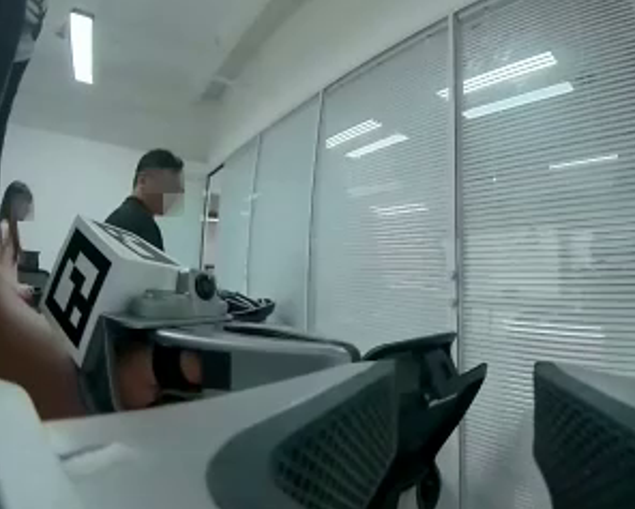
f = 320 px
From the camera's viewpoint, the closer of the spot at pixel (292, 39) and the chair at (415, 454) is the chair at (415, 454).
The nearer to the camera, of the spot at pixel (558, 1) and the spot at pixel (301, 54), is the spot at pixel (558, 1).
The spot at pixel (209, 144) has a depth from the camera of sixteen feet.
Between the spot at pixel (232, 213) and the spot at pixel (496, 190), the nearer to the camera turns out to be the spot at pixel (496, 190).
The distance from the camera to the spot at pixel (234, 110) is fourteen feet.
The spot at pixel (301, 54) lies at a distance from the chair at (415, 454) of about nine feet.
